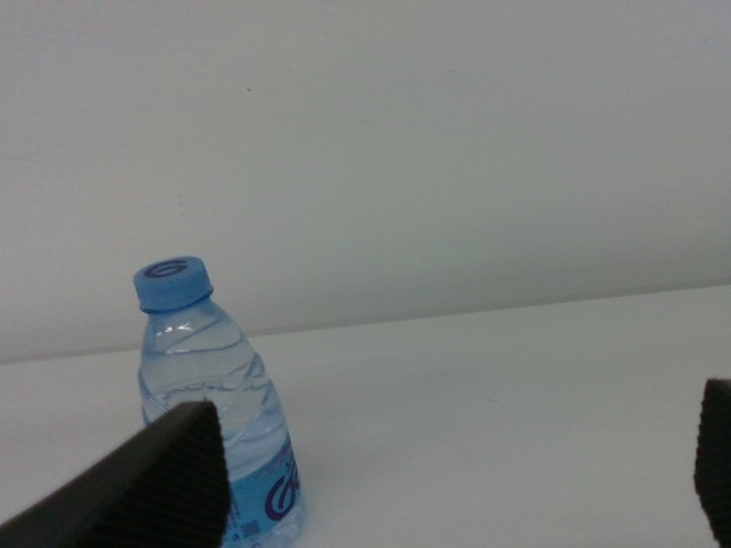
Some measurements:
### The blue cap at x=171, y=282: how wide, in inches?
1.3 in

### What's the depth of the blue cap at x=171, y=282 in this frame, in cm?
32.7 cm

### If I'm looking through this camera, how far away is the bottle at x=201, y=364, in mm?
326 mm

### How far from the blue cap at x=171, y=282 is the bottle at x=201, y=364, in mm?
42 mm

